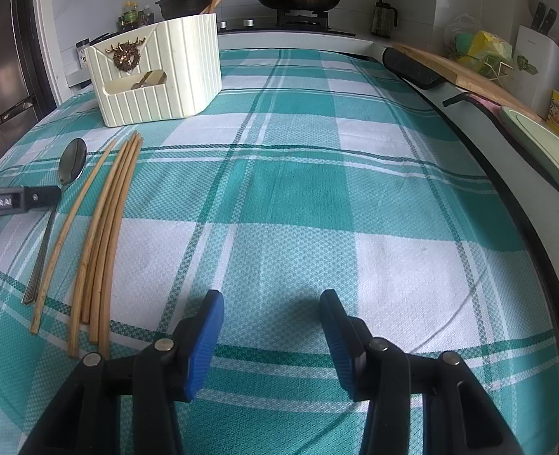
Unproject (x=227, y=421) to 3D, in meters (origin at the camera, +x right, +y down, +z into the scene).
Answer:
(-0.021, 0.083, 0.084)

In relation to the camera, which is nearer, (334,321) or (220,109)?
(334,321)

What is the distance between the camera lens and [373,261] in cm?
13.9

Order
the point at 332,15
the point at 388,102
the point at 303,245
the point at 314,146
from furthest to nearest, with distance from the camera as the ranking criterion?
the point at 332,15 → the point at 388,102 → the point at 314,146 → the point at 303,245

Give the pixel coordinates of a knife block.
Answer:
(539,59)

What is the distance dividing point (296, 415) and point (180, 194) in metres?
0.162

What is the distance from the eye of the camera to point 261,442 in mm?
78

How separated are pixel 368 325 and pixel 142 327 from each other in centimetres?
11.5

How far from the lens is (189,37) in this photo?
0.665ft

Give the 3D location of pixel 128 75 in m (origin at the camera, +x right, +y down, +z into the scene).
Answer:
(-0.175, -0.178, 0.219)

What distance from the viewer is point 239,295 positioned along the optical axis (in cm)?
12.6

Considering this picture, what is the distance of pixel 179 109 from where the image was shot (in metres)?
0.259

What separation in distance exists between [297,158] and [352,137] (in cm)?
7.2

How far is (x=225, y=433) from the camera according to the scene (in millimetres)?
80

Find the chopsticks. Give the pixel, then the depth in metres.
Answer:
(110, 224), 0.153 metres

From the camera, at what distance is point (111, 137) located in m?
0.252

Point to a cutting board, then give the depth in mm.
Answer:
(456, 71), 253 mm

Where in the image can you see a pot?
(188,1)

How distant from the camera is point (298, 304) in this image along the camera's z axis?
0.123 meters

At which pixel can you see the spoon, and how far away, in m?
(69,166), 0.194 m

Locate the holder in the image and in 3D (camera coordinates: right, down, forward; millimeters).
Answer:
(159, 67), at (-130, -177, 216)

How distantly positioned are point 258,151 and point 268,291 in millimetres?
132

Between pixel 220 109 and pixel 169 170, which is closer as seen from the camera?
pixel 169 170
